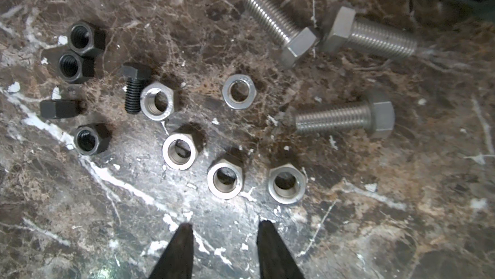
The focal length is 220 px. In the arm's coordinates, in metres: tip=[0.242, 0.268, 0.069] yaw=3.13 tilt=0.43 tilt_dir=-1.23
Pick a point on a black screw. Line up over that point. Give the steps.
Black screw: pixel (137, 72)
Spot straight below the gripper: (237, 189)
Gap right in the image ≈ -0.065 m
Gap up in the image ≈ 0.070 m
Image right, in the arm's axes = (cos(yaw), sin(yaw)) = (cos(3.13), sin(3.13)) = (-1.000, 0.012)
Image up, in the arm's axes = (-sin(yaw), cos(yaw)) = (-0.012, -1.000)
Move = gap right * image right + gap up * image up = -0.065 * (-1.000, 0.012) + 0.070 * (-0.012, -1.000) = (0.064, -0.071) m
Target = tip + move = (0.242, 0.268) + (0.064, -0.071) = (0.306, 0.197) m
Distance to move = sqrt(0.064^2 + (-0.071)^2) = 0.096 m
Already lined up (within 0.02 m)? 0.096 >= 0.02, so no
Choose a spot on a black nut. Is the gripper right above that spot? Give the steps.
Black nut: pixel (92, 134)
Spot straight below the gripper: (237, 189)
Gap right in the image ≈ -0.112 m
Gap up in the image ≈ 0.028 m
Image right, in the arm's axes = (cos(yaw), sin(yaw)) = (cos(3.13), sin(3.13)) = (-1.000, 0.012)
Image up, in the arm's axes = (-sin(yaw), cos(yaw)) = (-0.012, -1.000)
Move = gap right * image right + gap up * image up = -0.112 * (-1.000, 0.012) + 0.028 * (-0.012, -1.000) = (0.112, -0.029) m
Target = tip + move = (0.242, 0.268) + (0.112, -0.029) = (0.354, 0.239) m
Distance to move = sqrt(0.112^2 + (-0.029)^2) = 0.116 m
Lined up (within 0.02 m)? 0.116 >= 0.02, so no
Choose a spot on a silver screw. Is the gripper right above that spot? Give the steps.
Silver screw: pixel (370, 115)
Spot straight below the gripper: (237, 189)
Gap right in the image ≈ 0.074 m
Gap up in the image ≈ 0.048 m
Image right, in the arm's axes = (cos(yaw), sin(yaw)) = (cos(3.13), sin(3.13)) = (-1.000, 0.012)
Image up, in the arm's axes = (-sin(yaw), cos(yaw)) = (-0.012, -1.000)
Move = gap right * image right + gap up * image up = 0.074 * (-1.000, 0.012) + 0.048 * (-0.012, -1.000) = (-0.075, -0.047) m
Target = tip + move = (0.242, 0.268) + (-0.075, -0.047) = (0.167, 0.221) m
Distance to move = sqrt((-0.075)^2 + (-0.047)^2) = 0.089 m
Lined up (within 0.02 m)? 0.089 >= 0.02, so no
